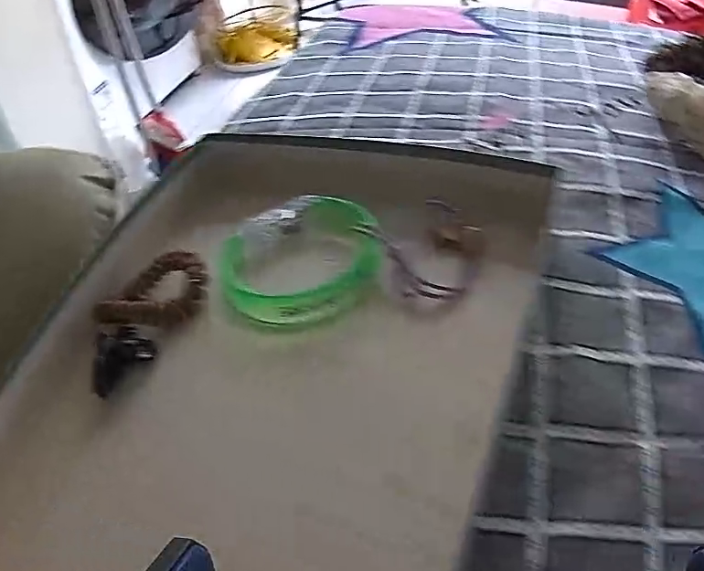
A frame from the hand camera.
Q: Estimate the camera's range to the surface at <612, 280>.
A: Roughly 10 inches from the viewpoint.
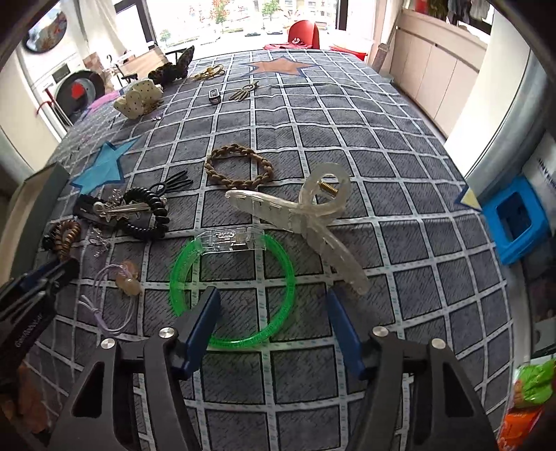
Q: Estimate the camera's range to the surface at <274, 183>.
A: Roughly 7 inches from the viewpoint.
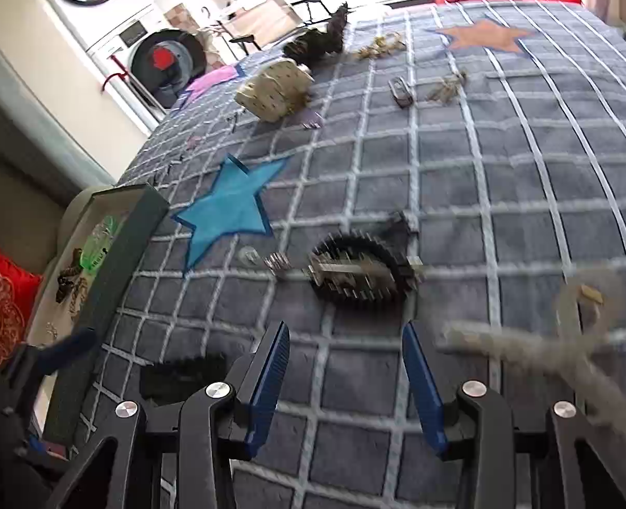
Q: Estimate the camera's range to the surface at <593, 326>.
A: Roughly 3 inches from the viewpoint.
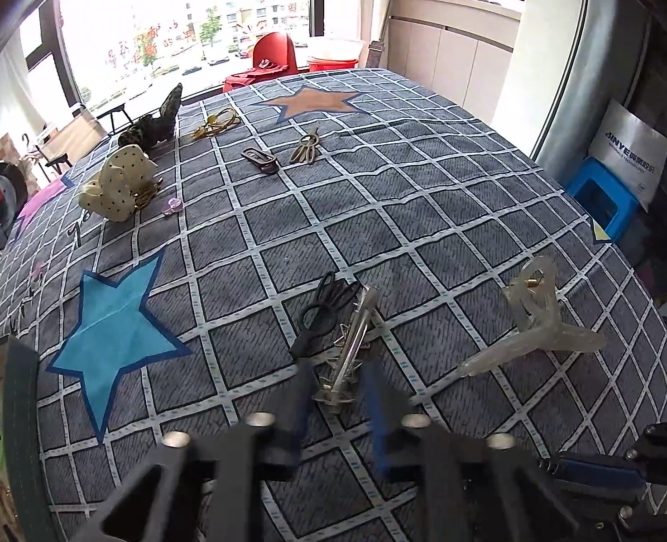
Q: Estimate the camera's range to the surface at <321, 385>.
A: Roughly 5 inches from the viewpoint.
